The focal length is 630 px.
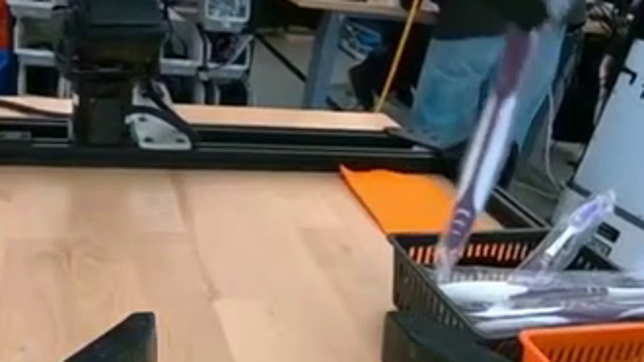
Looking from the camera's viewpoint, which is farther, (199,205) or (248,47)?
(248,47)

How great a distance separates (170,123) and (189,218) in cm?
13.4

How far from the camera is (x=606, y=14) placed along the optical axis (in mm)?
2542

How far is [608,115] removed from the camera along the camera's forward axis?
8.073 ft

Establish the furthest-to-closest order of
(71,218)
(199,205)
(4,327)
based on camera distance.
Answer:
(199,205), (71,218), (4,327)

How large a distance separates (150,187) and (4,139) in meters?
0.14

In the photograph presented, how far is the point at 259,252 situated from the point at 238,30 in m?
1.73

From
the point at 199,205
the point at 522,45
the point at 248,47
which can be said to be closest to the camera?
the point at 522,45

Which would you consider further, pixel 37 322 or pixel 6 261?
pixel 6 261

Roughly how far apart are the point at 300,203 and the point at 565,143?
277.2 centimetres

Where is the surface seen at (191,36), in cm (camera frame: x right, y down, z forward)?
(-44.3, -48.6, 210.5)

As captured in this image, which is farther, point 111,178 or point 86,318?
point 111,178

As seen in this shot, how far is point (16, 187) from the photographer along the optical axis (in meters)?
0.50

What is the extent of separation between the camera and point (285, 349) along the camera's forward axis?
391 millimetres

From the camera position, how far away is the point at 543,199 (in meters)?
2.79

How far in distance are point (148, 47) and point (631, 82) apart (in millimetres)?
2219

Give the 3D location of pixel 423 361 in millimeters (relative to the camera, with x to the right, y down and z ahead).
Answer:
(14, 26, 92)

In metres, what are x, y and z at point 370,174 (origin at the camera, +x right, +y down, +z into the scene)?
(0.046, -0.006, 0.660)

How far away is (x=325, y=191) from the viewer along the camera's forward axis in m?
0.61

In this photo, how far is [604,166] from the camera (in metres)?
2.47

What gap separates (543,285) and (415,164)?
0.915ft

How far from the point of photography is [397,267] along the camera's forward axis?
1.436 ft

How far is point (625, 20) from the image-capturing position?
247.6 cm
